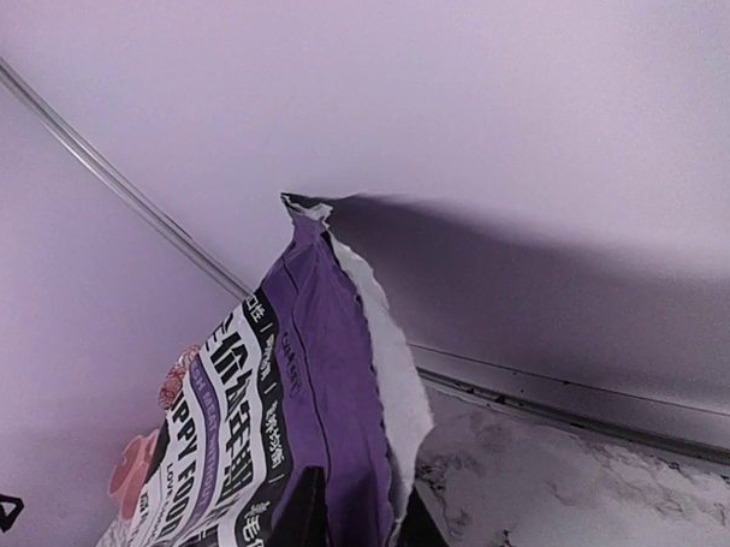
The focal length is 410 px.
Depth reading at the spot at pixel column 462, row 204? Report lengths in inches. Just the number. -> 7.0
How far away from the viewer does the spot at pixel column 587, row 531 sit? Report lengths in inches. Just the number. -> 6.8
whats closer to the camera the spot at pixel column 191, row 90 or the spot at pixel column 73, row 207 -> spot at pixel column 191, row 90
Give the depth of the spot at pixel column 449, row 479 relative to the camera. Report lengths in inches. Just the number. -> 10.3
